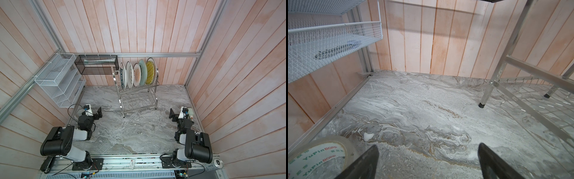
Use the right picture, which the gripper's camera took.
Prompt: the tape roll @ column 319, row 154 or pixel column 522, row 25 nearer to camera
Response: the tape roll @ column 319, row 154

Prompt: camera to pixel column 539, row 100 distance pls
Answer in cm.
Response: around 37.7 cm

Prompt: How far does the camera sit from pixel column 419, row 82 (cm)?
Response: around 39.8 cm

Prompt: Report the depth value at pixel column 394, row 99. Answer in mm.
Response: around 309 mm

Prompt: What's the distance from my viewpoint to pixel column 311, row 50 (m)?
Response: around 0.170 m

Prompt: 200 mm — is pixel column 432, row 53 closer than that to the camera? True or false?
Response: false

